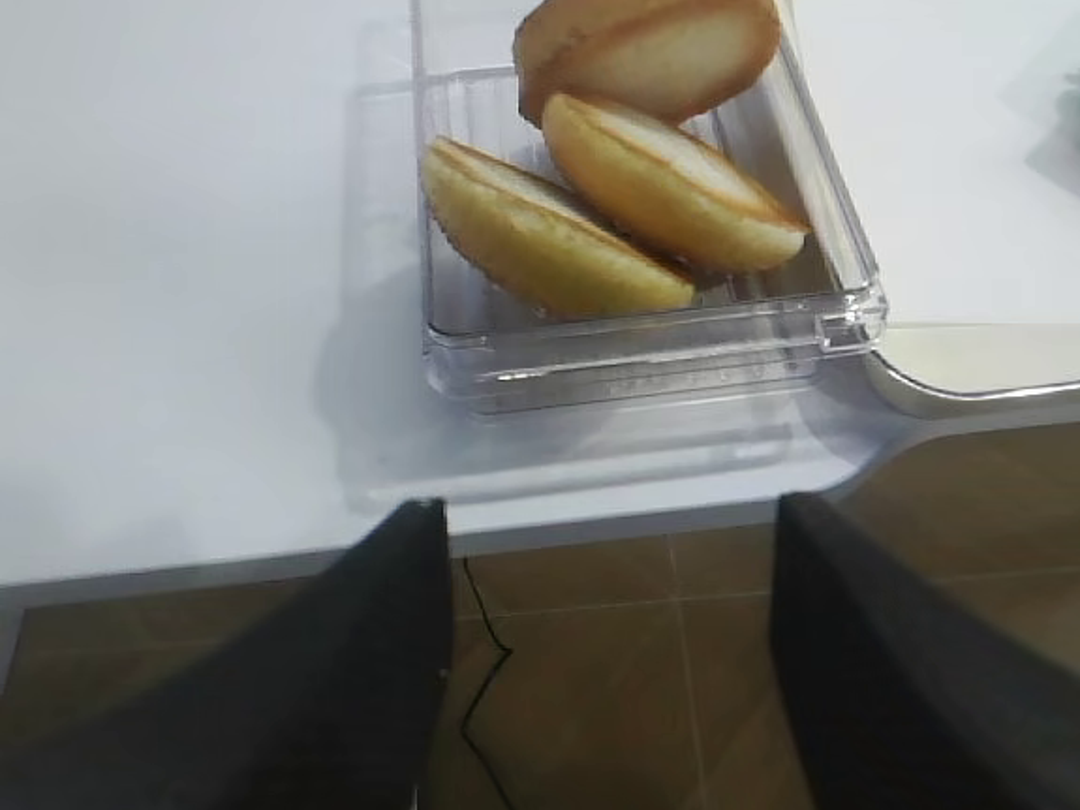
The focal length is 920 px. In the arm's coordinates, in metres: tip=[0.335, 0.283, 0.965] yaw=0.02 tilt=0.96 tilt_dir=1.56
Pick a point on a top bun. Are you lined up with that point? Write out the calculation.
Top bun: at (665, 47)
Spot straight below the gripper: (578, 795)
Gap right in the picture: about 0.024 m
Gap up in the picture: about 0.216 m
Picture right, in the arm's axes = (cos(yaw), sin(yaw)) = (cos(0.02), sin(0.02)) = (1.000, 0.020)
Picture up, in the arm's axes = (-sin(yaw), cos(yaw)) = (-0.020, 1.000)
Move = gap right * picture right + gap up * picture up = 0.024 * (1.000, 0.020) + 0.216 * (-0.020, 1.000) = (0.020, 0.216) m
New position = tip + move = (0.335, 0.283) + (0.020, 0.216) = (0.355, 0.499) m
Length of the move = sqrt(0.020^2 + 0.216^2) = 0.217 m
Lined up (within 0.02 m)? 0.217 >= 0.02, so no
